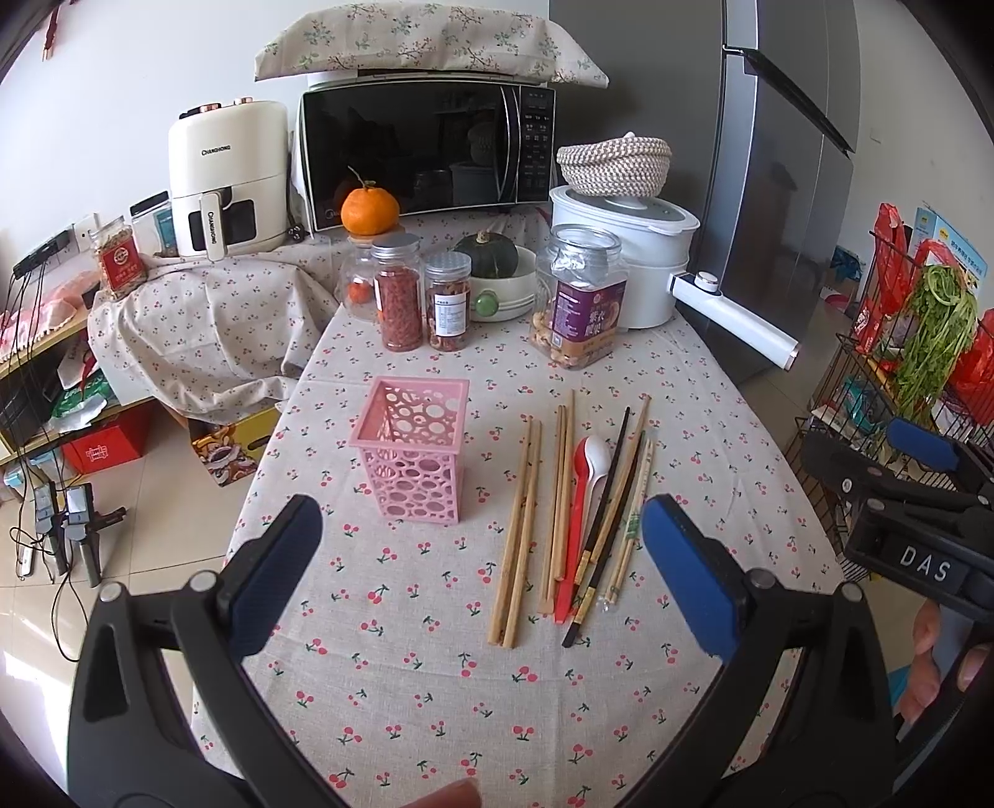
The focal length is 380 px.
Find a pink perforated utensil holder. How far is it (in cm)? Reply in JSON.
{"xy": [415, 453], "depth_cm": 25.6}
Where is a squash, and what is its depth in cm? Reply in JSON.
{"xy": [497, 274], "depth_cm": 52.1}
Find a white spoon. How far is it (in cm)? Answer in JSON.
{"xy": [595, 462], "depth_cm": 34.1}
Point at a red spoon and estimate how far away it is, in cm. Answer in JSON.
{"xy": [572, 528], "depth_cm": 29.9}
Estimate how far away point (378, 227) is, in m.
0.48
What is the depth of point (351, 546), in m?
0.29
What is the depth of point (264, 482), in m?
0.33
